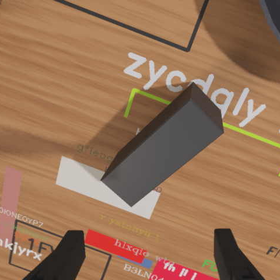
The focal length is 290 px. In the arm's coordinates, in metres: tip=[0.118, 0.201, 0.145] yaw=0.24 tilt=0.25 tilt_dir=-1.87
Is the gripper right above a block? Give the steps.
Block: at (164, 145)
Going straight down, the gripper lands at: (171, 156)
Error right in the picture ≈ -0.004 m
Error up in the picture ≈ 0.009 m
Picture right, in the arm's axes = (cos(yaw), sin(yaw)) = (cos(0.24), sin(0.24)) = (0.971, 0.238)
Picture up, in the arm's axes = (-sin(yaw), cos(yaw)) = (-0.238, 0.971)
Move = error right × picture right + error up × picture up = -0.004 × (0.971, 0.238) + 0.009 × (-0.238, 0.971) = (-0.006, 0.008) m
New position = tip + move = (0.118, 0.201) + (-0.006, 0.008) = (0.112, 0.209) m
Length of the move = √((-0.006)² + 0.008²) = 0.010 m
Lined up (within 0.02 m)? 0.010 < 0.02, so yes
